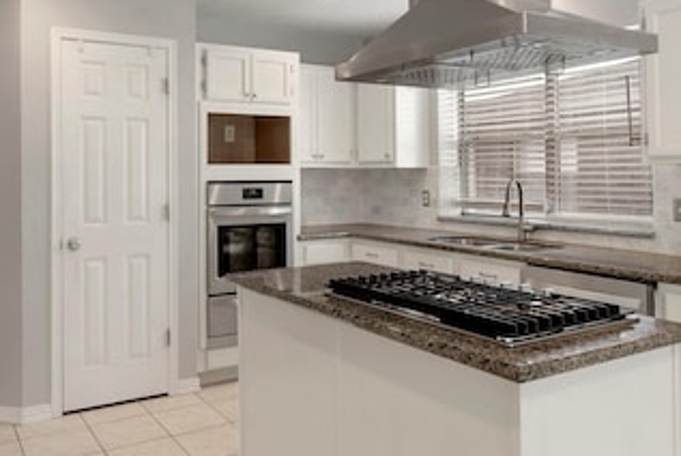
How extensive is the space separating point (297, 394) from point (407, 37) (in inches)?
48.8

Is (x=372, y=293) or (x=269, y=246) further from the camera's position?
(x=269, y=246)

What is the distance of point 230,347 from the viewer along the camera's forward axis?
4019 mm

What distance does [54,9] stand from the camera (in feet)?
10.3

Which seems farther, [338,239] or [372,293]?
[338,239]

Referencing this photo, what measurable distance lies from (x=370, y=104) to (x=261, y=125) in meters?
0.92

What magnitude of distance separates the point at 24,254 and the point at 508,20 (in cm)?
269

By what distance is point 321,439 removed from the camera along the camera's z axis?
82.8 inches

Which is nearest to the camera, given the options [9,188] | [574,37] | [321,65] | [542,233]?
[574,37]

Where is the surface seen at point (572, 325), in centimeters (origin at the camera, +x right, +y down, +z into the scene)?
(57, 24, 171)

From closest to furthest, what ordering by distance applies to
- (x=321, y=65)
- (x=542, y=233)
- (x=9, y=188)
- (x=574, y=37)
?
(x=574, y=37)
(x=9, y=188)
(x=542, y=233)
(x=321, y=65)

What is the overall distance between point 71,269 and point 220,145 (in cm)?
128

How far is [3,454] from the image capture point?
288 cm

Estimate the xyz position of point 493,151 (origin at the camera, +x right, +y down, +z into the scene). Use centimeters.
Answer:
(101, -54, 440)

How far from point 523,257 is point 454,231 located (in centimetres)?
131

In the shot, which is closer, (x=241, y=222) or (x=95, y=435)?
(x=95, y=435)

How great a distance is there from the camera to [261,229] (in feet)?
13.4

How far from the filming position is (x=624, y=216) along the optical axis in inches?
144

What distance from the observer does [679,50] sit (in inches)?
115

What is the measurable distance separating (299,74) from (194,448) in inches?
98.7

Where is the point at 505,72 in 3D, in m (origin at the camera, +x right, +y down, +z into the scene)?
(0.58, -0.56, 2.28)

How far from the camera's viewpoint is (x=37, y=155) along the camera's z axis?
10.3 ft

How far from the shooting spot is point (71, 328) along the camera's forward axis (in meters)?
3.35
